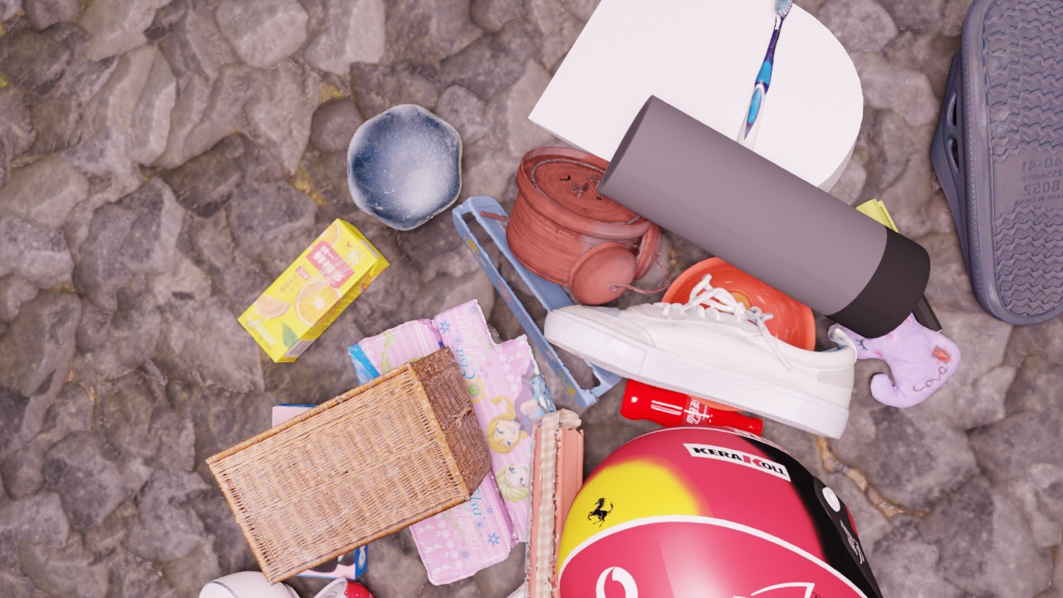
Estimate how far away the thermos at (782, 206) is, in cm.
58.4
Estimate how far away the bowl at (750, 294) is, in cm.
65.1
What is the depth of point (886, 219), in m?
0.64
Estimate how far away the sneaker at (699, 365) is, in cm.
59.3
